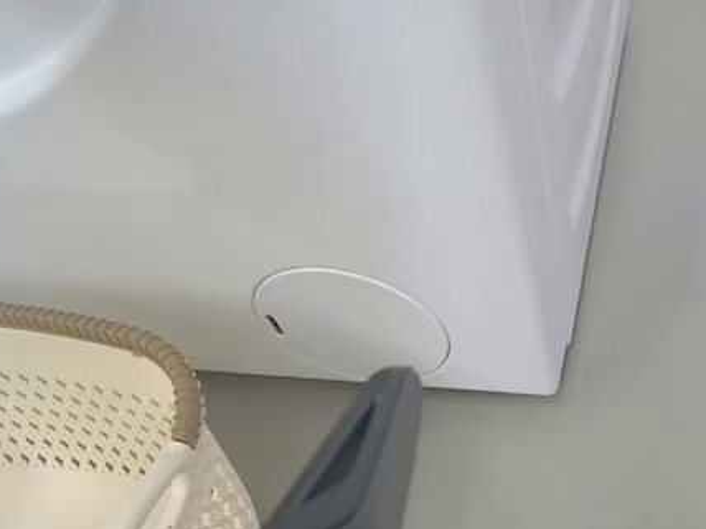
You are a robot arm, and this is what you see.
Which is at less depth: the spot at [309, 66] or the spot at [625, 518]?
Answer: spot at [309, 66]
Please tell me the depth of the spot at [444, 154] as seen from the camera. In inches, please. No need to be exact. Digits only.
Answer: 12
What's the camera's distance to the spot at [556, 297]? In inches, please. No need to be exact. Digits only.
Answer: 16
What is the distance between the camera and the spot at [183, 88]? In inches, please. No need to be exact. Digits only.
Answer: 13
